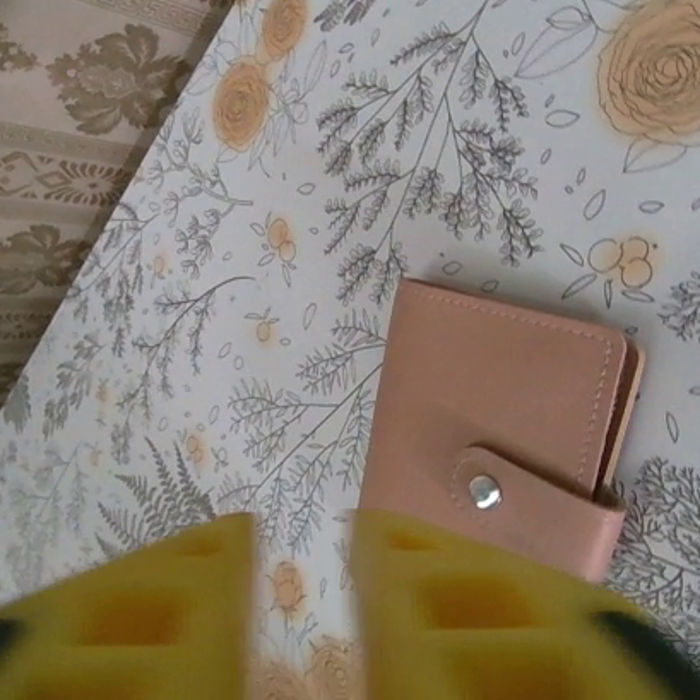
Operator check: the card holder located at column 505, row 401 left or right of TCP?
In the photo, the card holder located at column 505, row 401 is found to the right of the gripper.
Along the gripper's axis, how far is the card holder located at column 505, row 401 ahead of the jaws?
The along-axis distance from the fingertips to the card holder located at column 505, row 401 works out to 0.084 m.
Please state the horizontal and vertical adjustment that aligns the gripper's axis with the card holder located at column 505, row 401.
To center the card holder located at column 505, row 401 on the tool axis, the gripper moves 0.057 m to the right and 0.035 m down.
